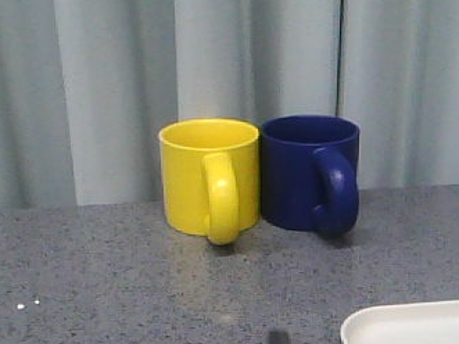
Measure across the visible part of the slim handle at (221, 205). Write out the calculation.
Actual size ≈ 7.4 cm
Edge pixels: (218, 152), (224, 242)
Apparent size = √((224 − 218)² + (242 − 152)²) = 90 px
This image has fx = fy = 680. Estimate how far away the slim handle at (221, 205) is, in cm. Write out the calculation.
Distance from the camera = focal length × actual size / apparent size = 680 × 7.4 / 90 = 55.9 cm
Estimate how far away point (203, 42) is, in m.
0.611
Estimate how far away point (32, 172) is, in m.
0.677
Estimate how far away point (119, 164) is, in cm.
65.5
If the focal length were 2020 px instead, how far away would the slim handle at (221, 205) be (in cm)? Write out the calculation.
Distance from the camera = focal length × actual size / apparent size = 2020 × 7.4 / 90 = 166.1 cm
